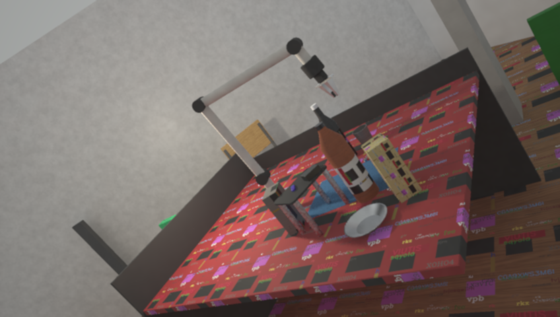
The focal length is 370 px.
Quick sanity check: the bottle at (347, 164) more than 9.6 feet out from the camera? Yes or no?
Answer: No.
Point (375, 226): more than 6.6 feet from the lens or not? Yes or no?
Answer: No.
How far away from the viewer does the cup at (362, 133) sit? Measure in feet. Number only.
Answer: 5.3
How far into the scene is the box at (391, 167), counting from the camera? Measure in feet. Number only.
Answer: 3.6
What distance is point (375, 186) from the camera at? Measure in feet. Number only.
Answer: 4.2
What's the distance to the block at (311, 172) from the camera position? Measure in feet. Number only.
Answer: 4.2
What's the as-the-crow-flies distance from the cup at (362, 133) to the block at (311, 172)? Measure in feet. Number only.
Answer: 1.4
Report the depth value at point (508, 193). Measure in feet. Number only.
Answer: 6.0
